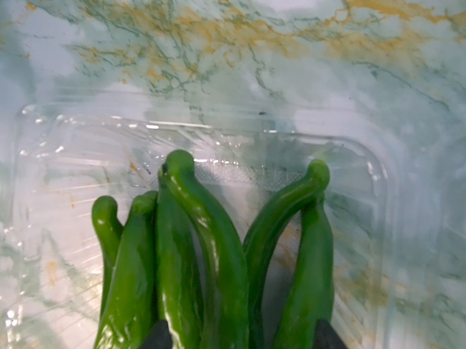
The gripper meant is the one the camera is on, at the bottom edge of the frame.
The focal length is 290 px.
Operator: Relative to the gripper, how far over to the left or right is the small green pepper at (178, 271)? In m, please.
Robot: It's 0.023 meters left.
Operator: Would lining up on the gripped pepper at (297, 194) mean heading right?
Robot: yes
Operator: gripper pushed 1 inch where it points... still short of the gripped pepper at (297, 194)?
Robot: yes
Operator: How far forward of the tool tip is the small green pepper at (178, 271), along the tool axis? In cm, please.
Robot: Roughly 2.9 centimeters ahead of the tips.
